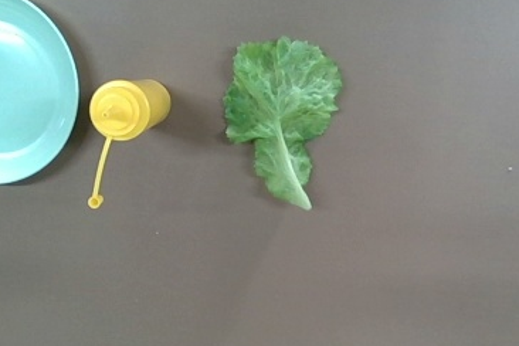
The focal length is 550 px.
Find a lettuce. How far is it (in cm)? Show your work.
Pixel: (280, 104)
Edges: (260, 178), (296, 41)
Apparent span = sqrt((296 - 260)^2 + (178 - 41)^2) = 142 px
True span ≈ 14.2 cm
Depth = focal length * true span / apparent span = 550 * 14.2 / 142 = 55.0 cm
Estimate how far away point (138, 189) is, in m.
0.592
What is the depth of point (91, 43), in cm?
56.2
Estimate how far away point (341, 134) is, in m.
0.572
